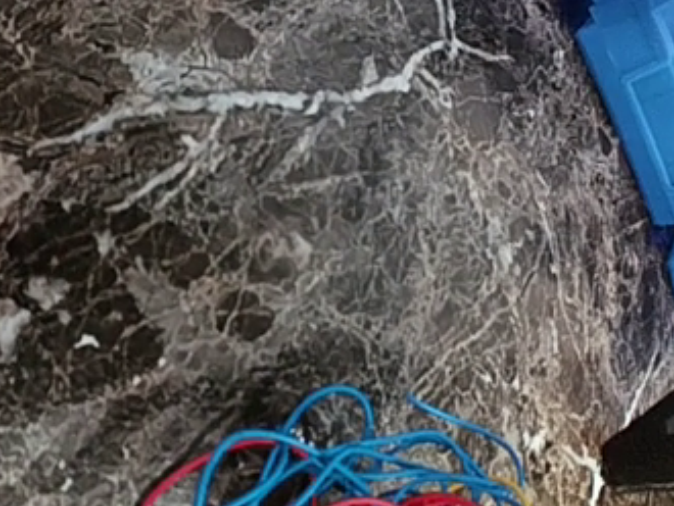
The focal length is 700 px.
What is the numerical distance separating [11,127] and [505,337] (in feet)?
0.664

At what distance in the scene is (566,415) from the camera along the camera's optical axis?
307 millimetres

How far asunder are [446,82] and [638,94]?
0.458 feet

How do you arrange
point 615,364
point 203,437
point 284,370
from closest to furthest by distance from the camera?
point 203,437
point 284,370
point 615,364

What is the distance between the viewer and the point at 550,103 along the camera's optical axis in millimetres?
334

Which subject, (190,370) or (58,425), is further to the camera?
(190,370)

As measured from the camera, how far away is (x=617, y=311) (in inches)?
13.92

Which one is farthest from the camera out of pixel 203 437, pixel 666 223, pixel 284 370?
pixel 666 223

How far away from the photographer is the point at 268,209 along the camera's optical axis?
20.6 cm

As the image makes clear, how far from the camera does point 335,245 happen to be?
0.222m

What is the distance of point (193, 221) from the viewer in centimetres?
18.8

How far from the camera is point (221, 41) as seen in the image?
20.3 cm

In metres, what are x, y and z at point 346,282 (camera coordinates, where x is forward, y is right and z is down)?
(0.223, 0.003, 0.009)

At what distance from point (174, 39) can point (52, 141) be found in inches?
2.00

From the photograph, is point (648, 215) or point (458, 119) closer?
point (458, 119)

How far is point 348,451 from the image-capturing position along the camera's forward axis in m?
0.195

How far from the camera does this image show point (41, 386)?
0.152 m

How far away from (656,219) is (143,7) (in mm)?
332

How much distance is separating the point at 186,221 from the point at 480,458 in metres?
0.149

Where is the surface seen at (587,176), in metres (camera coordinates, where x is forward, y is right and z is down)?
(0.350, 0.131, -0.039)

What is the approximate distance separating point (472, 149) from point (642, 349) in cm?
17.6

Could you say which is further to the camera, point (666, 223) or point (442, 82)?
point (666, 223)

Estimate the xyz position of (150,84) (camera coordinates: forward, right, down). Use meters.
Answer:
(0.184, -0.051, -0.047)
